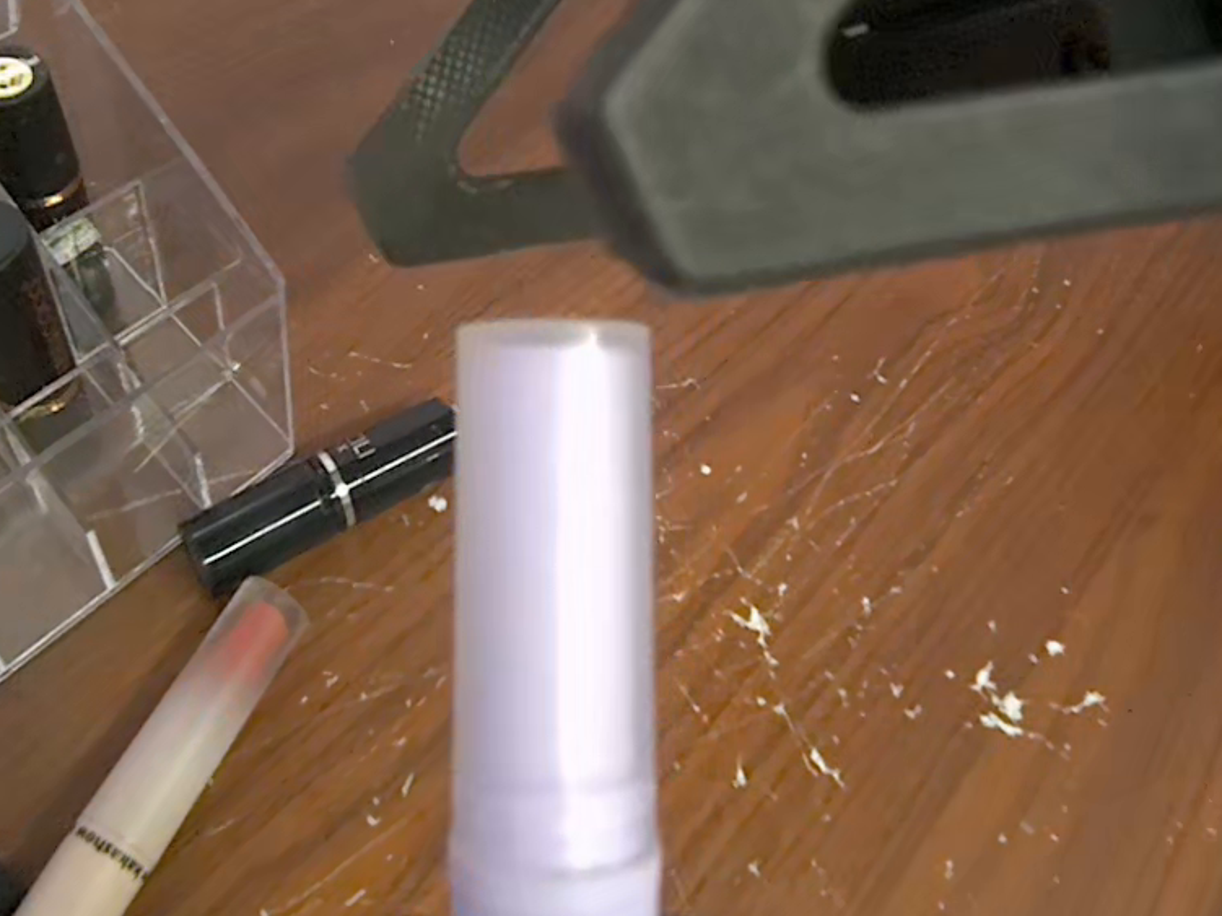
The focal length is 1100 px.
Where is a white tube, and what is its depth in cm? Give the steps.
Pixel: (555, 531)
Edge pixels: (454, 769), (654, 769)
Apparent size = 654 - 454 = 200 px
Actual size: about 1.5 cm
Depth = focal length * actual size / apparent size = 1100 * 1.5 / 200 = 8.2 cm
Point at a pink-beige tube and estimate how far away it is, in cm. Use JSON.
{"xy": [88, 882], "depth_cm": 22.6}
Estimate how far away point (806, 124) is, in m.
0.066
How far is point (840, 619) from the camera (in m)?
0.301
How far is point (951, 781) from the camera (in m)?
0.281
